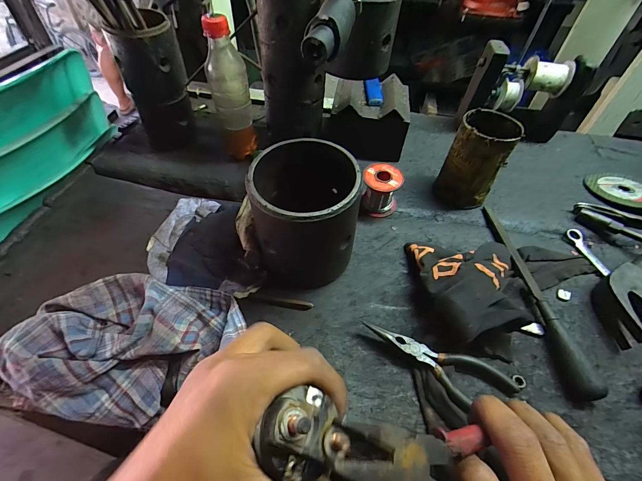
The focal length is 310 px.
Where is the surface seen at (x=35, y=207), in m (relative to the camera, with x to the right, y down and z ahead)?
(-0.379, -0.044, 0.417)

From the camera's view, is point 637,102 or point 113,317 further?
point 637,102

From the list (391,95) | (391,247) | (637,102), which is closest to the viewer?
(391,247)

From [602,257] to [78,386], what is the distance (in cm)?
61.9

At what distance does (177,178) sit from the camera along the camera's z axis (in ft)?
1.594

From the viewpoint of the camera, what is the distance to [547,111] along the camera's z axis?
550 mm

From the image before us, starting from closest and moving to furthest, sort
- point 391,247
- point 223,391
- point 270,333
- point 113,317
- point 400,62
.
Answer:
point 223,391 < point 270,333 < point 113,317 < point 391,247 < point 400,62

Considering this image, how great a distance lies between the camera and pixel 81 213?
16.54 inches

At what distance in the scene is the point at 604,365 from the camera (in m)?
0.319

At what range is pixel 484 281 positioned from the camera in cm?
31.8

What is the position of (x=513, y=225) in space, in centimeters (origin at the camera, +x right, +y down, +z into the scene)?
(27.4, -2.1, 44.7)

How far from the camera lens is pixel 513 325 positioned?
32.0 centimetres

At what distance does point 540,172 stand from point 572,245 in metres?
0.164

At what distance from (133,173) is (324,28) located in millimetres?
390

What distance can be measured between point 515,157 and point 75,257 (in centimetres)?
69.1

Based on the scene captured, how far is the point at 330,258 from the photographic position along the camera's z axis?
33.1cm

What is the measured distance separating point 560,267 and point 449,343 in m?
0.207

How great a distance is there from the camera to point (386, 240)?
417 mm

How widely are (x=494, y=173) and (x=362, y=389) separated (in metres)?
0.318

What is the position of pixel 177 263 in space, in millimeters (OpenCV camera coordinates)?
(-174, 28, 382)

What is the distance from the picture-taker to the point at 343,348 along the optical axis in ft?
1.074

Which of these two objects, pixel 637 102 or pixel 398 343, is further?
pixel 637 102

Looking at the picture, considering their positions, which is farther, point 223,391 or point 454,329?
point 454,329
